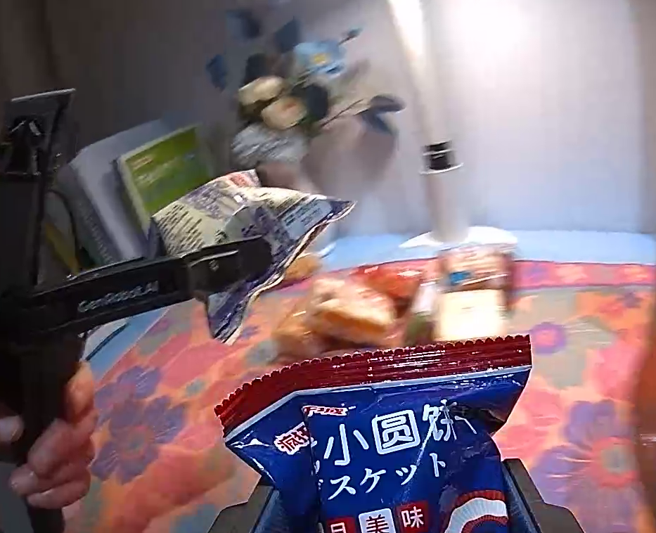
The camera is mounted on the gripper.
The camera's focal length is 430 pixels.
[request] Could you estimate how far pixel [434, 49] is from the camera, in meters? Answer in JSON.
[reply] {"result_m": 0.506}
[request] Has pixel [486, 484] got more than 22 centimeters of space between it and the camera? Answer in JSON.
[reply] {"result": false}
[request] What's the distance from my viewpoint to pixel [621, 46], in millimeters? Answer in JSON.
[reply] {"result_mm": 387}
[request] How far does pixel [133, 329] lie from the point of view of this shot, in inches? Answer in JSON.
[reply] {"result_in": 26.0}
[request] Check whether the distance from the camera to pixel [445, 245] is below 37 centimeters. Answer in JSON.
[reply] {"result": false}
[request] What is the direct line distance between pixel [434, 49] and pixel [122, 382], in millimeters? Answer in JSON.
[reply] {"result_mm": 572}
